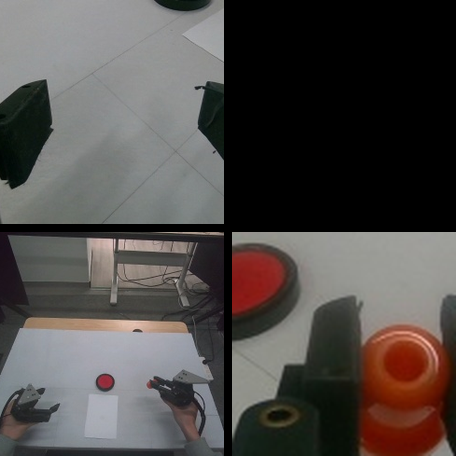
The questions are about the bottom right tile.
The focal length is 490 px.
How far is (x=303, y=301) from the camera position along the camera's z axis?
27.1 centimetres

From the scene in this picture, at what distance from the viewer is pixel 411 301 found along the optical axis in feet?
0.849

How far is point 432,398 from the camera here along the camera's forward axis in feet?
0.302

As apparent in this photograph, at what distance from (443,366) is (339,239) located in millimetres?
225

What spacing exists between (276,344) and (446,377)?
0.547ft

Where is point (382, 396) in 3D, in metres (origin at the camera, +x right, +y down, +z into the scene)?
(0.007, 0.009, 0.091)

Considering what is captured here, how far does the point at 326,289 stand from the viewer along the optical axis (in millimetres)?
275

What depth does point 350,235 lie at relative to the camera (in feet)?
1.012

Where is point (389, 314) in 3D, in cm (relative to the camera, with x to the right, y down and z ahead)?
(2.4, -1.5, 25.4)

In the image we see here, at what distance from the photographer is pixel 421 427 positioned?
3.78 inches

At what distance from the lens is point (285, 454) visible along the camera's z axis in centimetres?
6.3

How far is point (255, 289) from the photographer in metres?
0.264

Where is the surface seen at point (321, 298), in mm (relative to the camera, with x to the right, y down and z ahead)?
(-12, -25, 270)

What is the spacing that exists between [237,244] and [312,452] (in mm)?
251

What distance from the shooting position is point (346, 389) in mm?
75

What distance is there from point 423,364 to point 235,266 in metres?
0.207

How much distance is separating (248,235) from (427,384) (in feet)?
0.846
